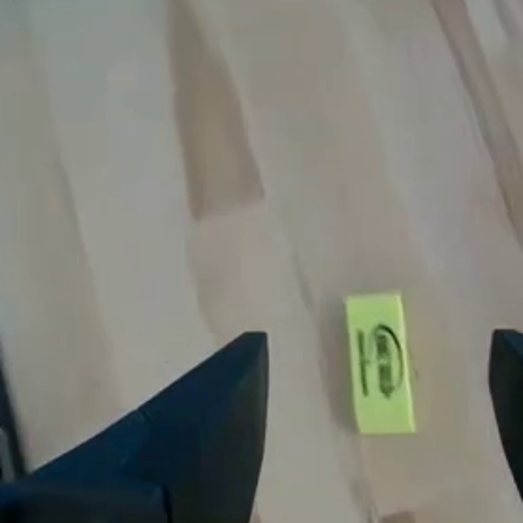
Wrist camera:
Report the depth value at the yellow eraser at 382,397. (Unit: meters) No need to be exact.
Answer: Around 0.22 m.
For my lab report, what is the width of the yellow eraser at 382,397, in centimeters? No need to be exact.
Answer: 2 cm wide.
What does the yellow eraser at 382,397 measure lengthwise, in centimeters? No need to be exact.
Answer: About 5 cm, I think.
